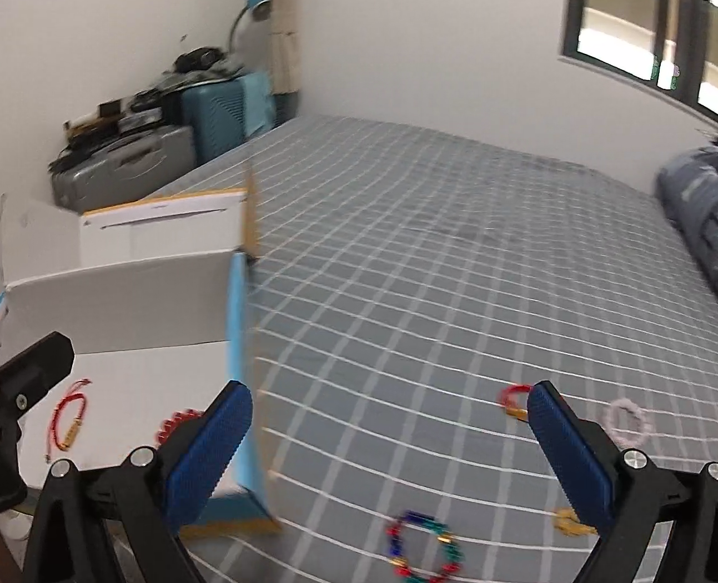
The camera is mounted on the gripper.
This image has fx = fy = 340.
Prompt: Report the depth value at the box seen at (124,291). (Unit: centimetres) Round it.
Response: Roughly 30 cm.

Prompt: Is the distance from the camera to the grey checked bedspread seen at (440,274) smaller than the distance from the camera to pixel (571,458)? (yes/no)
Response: No.

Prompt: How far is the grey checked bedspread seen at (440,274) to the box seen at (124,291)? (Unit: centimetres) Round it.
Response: Roughly 44 cm.

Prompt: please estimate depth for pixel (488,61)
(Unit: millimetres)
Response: Roughly 893 mm.

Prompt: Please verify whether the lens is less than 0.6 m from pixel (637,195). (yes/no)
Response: No.

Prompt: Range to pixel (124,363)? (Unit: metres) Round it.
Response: Roughly 0.33 m.

